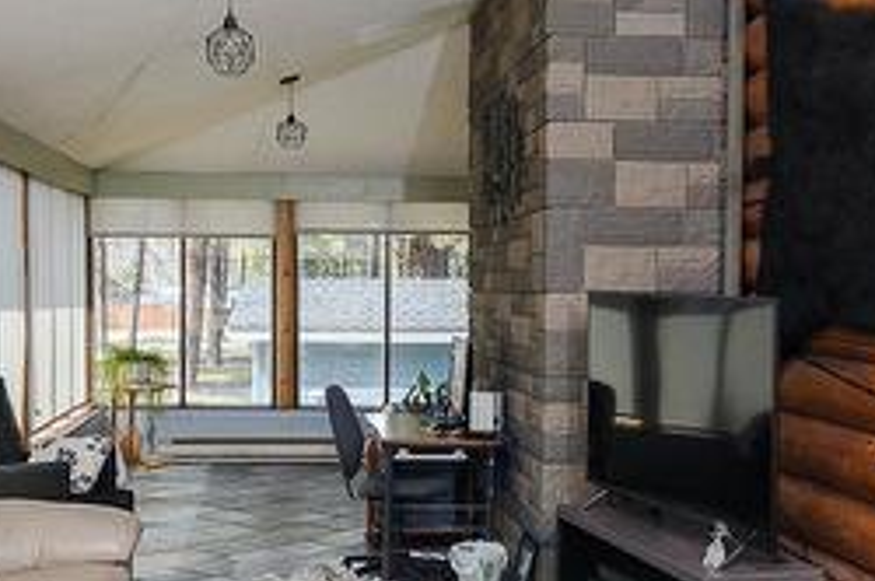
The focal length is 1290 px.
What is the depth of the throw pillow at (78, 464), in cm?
605.5
